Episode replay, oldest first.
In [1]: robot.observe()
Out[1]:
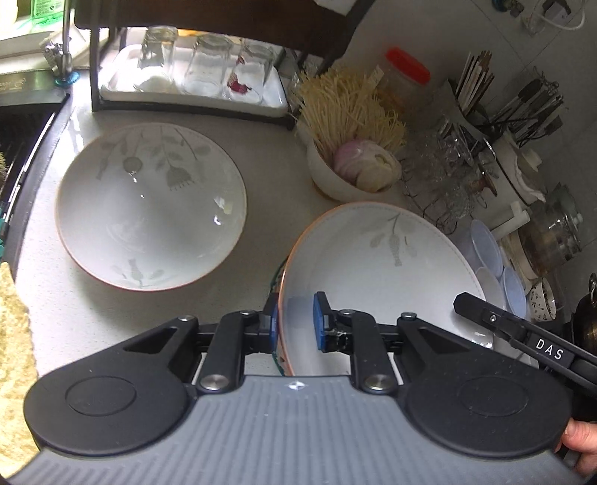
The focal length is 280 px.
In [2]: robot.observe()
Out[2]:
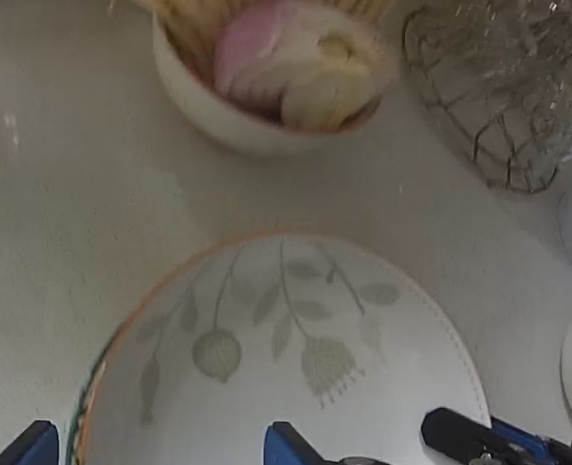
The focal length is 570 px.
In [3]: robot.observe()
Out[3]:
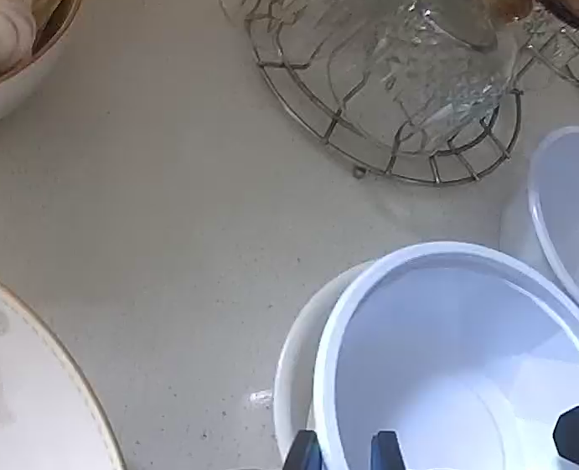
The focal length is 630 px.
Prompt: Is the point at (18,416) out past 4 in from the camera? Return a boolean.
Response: True

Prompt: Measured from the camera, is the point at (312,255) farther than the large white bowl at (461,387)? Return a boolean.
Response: True

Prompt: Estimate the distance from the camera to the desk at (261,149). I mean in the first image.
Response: 14.1 in

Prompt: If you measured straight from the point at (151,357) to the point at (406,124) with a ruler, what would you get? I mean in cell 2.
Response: 9.8 in

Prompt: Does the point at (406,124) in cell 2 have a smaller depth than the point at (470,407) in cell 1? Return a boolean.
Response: False

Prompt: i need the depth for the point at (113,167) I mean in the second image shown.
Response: 10.7 in

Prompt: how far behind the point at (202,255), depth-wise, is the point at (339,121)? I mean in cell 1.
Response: 2.2 in

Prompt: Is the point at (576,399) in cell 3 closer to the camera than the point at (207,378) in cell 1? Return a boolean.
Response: False

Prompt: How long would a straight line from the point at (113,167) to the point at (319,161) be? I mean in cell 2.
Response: 4.7 in

